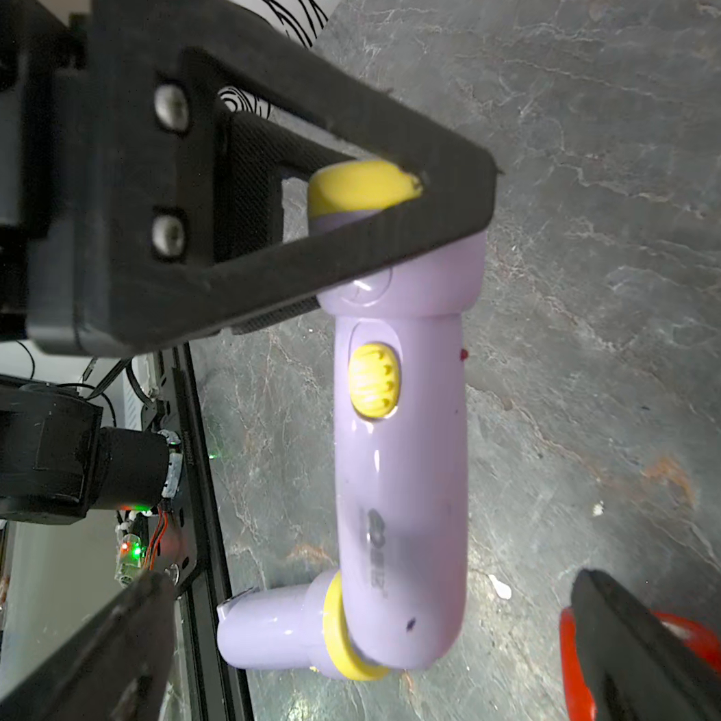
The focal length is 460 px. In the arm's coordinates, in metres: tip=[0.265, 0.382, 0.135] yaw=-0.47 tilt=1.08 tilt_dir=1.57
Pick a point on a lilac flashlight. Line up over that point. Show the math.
Lilac flashlight: pixel (400, 457)
Where the gripper would land: (449, 591)
Gap right in the picture ≈ 0.001 m
Gap up in the picture ≈ 0.026 m
Picture right, in the arm's axes = (cos(yaw), sin(yaw)) = (cos(-0.47), sin(-0.47)) = (0.892, -0.453)
Picture up, in the arm's axes = (-sin(yaw), cos(yaw)) = (0.453, 0.892)
Move = gap right × picture right + gap up × picture up = 0.001 × (0.892, -0.453) + 0.026 × (0.453, 0.892) = (0.013, 0.023) m
New position = tip + move = (0.265, 0.382) + (0.013, 0.023) = (0.278, 0.405) m
Distance to move = √(0.013² + 0.023²) = 0.026 m
Lined up before the move (within 0.02 m)? 0.026 ≥ 0.02, so no
